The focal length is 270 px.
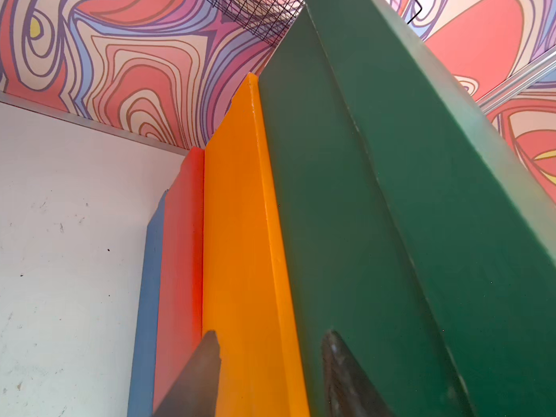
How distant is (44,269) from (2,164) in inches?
6.99

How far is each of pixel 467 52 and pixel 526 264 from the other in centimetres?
71.6

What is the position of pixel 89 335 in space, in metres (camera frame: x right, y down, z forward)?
(-0.269, 0.168, 0.378)

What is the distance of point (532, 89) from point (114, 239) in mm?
982

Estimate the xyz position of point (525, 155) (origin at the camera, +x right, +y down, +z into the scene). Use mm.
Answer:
(590, -120, 651)

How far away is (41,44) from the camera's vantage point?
417 mm

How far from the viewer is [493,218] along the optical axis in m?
0.092

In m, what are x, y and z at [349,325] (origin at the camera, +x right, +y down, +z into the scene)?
(0.034, 0.053, 0.133)

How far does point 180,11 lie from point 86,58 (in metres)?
0.189

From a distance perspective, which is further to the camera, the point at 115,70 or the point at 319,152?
the point at 115,70

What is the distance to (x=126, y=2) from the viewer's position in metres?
0.400

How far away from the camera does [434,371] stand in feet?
0.331

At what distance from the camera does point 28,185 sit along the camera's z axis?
1.346 feet

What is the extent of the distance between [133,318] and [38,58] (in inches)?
17.50

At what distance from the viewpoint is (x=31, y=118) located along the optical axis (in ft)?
1.497

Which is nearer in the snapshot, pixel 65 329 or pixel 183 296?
pixel 183 296

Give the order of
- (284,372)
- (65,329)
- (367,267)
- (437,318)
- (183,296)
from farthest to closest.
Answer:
(65,329), (183,296), (284,372), (367,267), (437,318)

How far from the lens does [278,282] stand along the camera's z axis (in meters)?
0.174

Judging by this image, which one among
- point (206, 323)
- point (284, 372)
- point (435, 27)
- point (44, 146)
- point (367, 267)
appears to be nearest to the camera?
point (367, 267)

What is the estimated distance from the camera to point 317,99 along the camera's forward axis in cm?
17.1

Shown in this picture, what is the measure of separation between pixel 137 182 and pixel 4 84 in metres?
0.273

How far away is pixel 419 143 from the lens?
11.3cm

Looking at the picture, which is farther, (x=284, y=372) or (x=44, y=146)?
(x=44, y=146)
